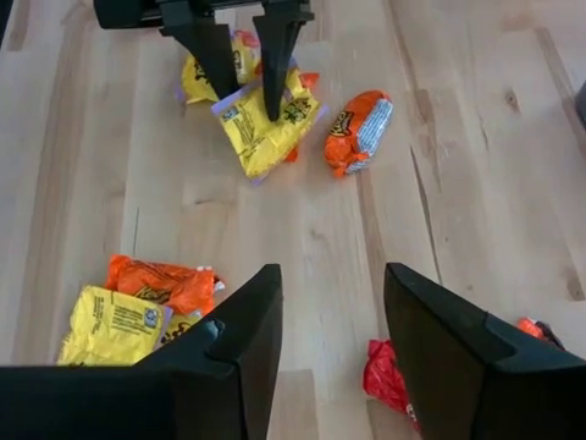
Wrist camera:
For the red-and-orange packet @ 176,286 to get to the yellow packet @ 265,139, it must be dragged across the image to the right.
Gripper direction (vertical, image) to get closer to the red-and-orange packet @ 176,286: down.
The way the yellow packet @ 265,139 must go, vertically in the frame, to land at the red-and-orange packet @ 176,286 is down.
